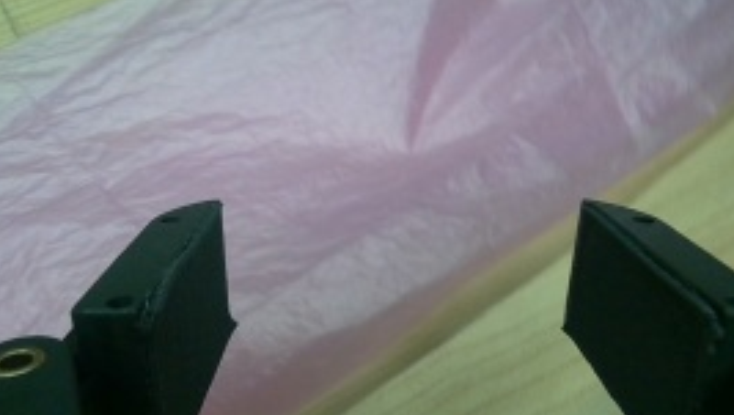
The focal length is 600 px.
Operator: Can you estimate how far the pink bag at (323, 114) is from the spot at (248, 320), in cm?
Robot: 6cm.
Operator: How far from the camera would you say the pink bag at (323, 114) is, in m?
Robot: 0.17m.
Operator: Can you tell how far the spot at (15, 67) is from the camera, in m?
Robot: 0.17m.
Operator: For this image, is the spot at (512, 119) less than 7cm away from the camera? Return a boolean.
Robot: False
